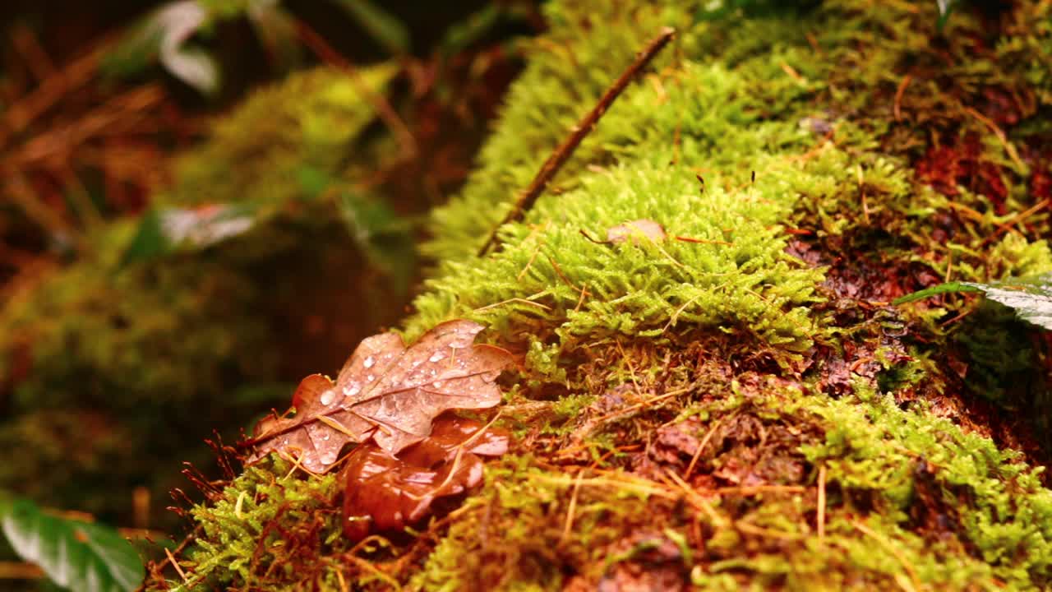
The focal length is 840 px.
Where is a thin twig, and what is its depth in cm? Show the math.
Location: (578, 136)
Edge pixels: (479, 254), (668, 29)
Span in the image = sqrt((668 - 479)**2 + (254 - 29)**2) = 294 px
Real span ~ 9.2 cm
Distance from the camera = focal length * real span / span in the image = 840 * 9.2 / 294 = 26.3 cm
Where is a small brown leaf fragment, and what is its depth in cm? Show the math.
Location: (386, 395)
Edge pixels: (250, 458), (506, 351)
Span in the image = sqrt((506 - 250)**2 + (458 - 351)**2) = 277 px
Real span ~ 6.6 cm
Distance from the camera = focal length * real span / span in the image = 840 * 6.6 / 277 = 20.0 cm
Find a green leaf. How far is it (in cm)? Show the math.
Location: (187, 229)
Edge pixels: (128, 244), (256, 212)
Span in the image = sqrt((256 - 128)**2 + (244 - 212)**2) = 132 px
Real span ~ 5.7 cm
Distance from the camera = focal length * real span / span in the image = 840 * 5.7 / 132 = 36.3 cm
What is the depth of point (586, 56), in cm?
31.0
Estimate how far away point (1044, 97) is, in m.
0.272
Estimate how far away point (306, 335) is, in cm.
43.9
